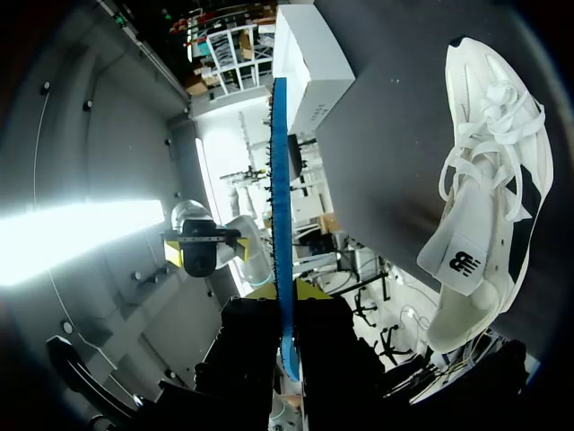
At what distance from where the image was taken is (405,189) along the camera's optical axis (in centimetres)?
28.5

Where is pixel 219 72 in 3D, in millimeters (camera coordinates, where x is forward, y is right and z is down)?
(2921, -1415, -2852)

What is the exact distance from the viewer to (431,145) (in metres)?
0.19

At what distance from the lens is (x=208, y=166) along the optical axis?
4464 millimetres

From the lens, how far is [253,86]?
162.58 inches

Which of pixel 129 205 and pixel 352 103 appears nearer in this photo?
pixel 352 103

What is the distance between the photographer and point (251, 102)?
4.30 m

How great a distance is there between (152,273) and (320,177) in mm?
3473

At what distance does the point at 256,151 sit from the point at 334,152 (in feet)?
12.44

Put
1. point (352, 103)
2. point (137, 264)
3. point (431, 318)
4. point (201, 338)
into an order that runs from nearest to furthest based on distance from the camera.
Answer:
point (352, 103)
point (431, 318)
point (137, 264)
point (201, 338)

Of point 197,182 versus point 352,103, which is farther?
point 197,182

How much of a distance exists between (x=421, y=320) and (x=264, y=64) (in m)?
5.40

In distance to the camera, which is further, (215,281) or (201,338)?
(215,281)

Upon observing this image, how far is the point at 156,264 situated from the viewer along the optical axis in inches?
107.63

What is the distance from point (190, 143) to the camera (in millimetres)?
4256

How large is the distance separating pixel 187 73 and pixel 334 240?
16.167 feet

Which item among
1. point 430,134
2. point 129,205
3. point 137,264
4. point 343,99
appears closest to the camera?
point 430,134

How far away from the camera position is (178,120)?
4073 millimetres

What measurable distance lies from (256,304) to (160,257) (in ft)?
12.56

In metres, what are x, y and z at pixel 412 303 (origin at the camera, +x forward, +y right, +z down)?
(1.358, 1.166, 0.868)

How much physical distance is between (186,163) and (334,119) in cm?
484.0

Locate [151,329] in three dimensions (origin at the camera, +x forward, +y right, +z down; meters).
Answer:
(1.873, -2.060, 1.755)

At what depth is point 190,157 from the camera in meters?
4.31
